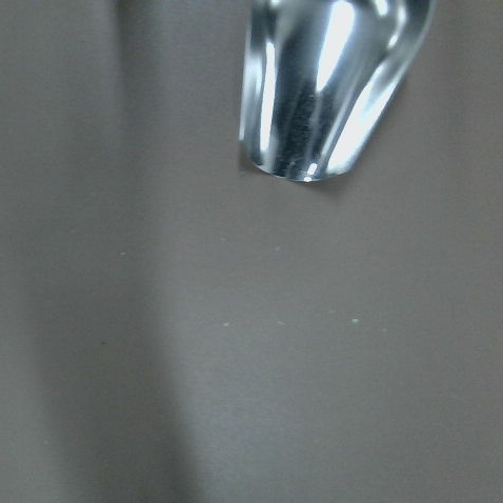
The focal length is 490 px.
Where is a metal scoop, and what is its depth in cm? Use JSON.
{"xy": [328, 62], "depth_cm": 28.8}
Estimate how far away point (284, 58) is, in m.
0.288
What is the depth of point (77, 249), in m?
0.326
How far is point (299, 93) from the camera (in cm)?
29.2
